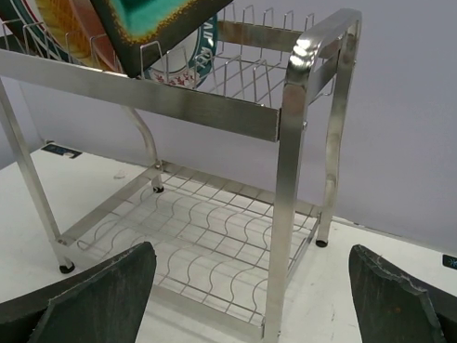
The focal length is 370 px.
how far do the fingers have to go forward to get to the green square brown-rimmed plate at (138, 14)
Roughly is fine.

The green square brown-rimmed plate at (138, 14) lies ahead of the gripper tips, along the gripper axis, by 26 cm.

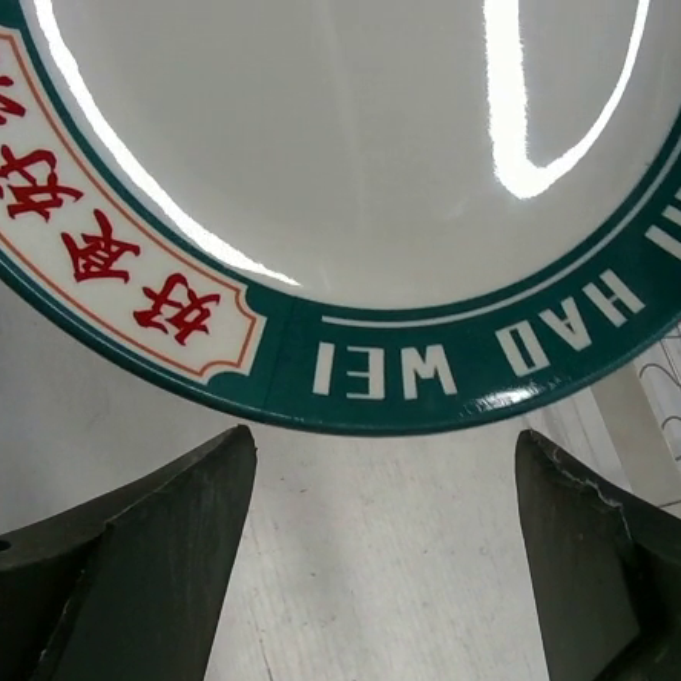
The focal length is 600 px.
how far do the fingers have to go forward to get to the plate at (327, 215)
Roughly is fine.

The plate at (327, 215) lies ahead of the gripper tips, along the gripper axis, by 3 cm.

